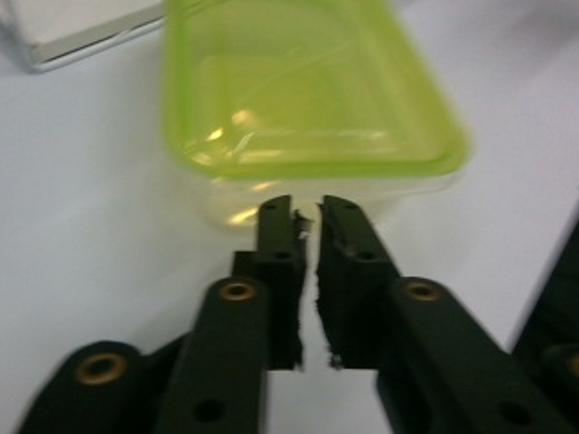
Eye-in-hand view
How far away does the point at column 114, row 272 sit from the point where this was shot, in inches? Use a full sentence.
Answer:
Relative to the camera, the point at column 114, row 272 sits at a depth of 5.8 in.
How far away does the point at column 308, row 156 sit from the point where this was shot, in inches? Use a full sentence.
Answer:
Relative to the camera, the point at column 308, row 156 sits at a depth of 7.9 in.
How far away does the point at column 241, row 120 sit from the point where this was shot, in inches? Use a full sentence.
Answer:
Relative to the camera, the point at column 241, row 120 sits at a depth of 8.1 in.
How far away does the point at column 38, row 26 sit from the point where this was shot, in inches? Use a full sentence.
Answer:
Relative to the camera, the point at column 38, row 26 sits at a depth of 7.9 in.
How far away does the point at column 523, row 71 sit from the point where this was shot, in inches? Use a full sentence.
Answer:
Relative to the camera, the point at column 523, row 71 sits at a depth of 11.0 in.
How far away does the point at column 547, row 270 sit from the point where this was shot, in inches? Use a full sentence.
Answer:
Relative to the camera, the point at column 547, row 270 sits at a depth of 7.1 in.
